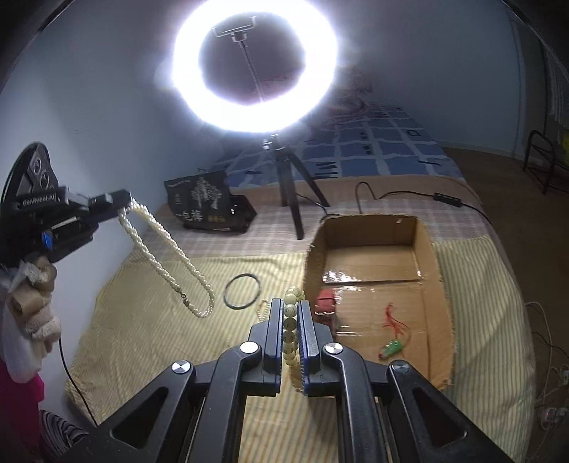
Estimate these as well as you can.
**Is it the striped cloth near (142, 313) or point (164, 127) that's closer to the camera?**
The striped cloth near (142, 313).

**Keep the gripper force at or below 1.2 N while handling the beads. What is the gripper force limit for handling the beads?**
1.2 N

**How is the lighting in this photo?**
A very bright, overexposed ring of light stands out while the edges of the room are dim.

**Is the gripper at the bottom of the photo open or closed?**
It is nearly closed, with its jaws close together around a beaded strand.

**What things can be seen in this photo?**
Ring light, tripod, open box, beaded strands, black pouch, dark loop, striped cloth, cables

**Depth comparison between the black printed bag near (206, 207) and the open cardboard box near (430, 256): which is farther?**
The black printed bag.

